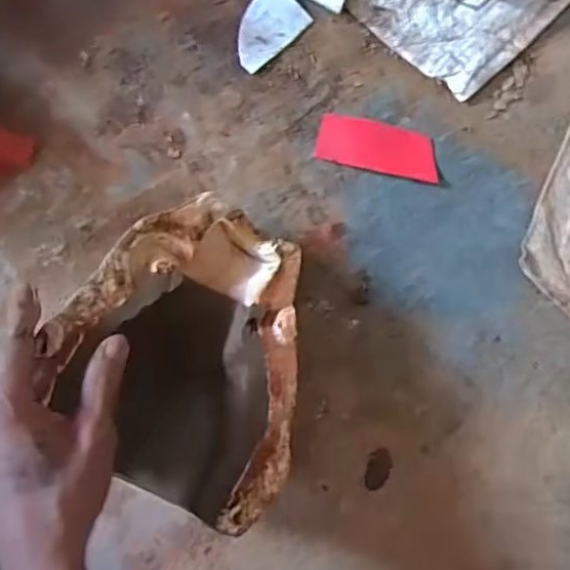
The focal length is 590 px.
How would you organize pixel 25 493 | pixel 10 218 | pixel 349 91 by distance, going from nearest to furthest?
1. pixel 25 493
2. pixel 10 218
3. pixel 349 91

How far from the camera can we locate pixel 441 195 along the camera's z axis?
53.3 centimetres

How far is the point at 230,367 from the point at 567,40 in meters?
0.435

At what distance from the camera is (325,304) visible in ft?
1.675

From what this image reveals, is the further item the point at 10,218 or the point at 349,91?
the point at 349,91

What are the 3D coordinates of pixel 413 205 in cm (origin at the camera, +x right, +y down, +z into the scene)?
(11.3, -7.0, 52.9)

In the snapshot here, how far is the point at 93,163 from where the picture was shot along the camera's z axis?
50.9 cm

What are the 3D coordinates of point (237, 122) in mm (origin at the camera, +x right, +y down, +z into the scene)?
(-44, -147, 527)

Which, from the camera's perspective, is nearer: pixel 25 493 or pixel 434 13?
pixel 25 493

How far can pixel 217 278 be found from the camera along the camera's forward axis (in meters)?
0.477

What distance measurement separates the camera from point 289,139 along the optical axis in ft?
1.732

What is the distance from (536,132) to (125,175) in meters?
0.372

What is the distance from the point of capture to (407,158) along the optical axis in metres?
0.534

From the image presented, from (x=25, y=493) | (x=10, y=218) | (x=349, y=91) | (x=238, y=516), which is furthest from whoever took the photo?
(x=349, y=91)

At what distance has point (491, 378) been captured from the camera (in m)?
0.514

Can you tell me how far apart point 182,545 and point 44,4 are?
1.599 feet

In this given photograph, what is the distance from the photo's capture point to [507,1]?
1.838 feet

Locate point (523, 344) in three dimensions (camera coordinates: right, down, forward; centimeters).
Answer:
(20.3, 5.1, 51.9)

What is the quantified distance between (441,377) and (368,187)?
177 mm

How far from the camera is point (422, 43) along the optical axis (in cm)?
55.1

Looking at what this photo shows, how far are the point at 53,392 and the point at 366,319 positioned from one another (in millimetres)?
263

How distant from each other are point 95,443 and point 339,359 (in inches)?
9.40

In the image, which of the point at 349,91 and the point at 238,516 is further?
the point at 349,91
